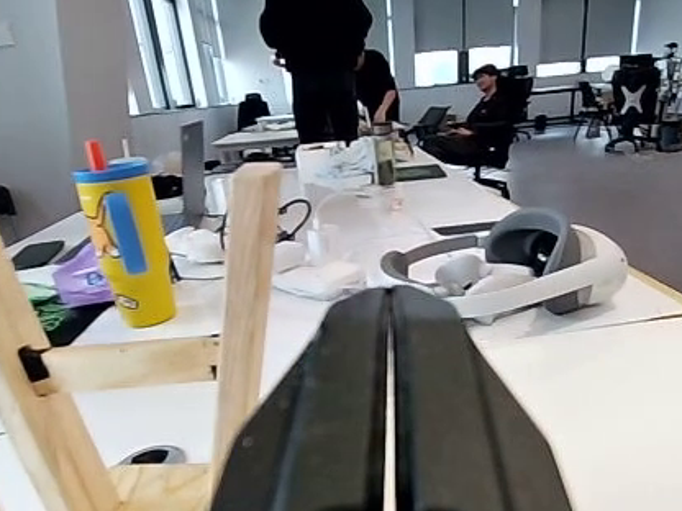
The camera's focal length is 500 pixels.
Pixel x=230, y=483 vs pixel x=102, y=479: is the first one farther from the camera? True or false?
False
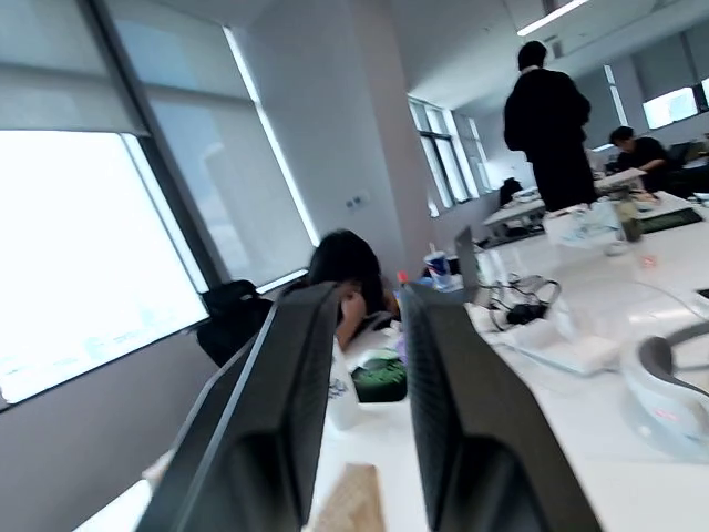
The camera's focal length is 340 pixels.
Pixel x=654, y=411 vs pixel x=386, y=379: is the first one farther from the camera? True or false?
False
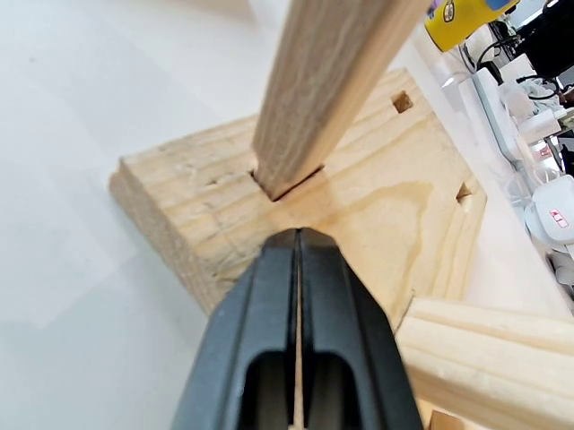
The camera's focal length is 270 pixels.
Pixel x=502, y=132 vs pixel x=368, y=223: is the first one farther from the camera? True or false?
True
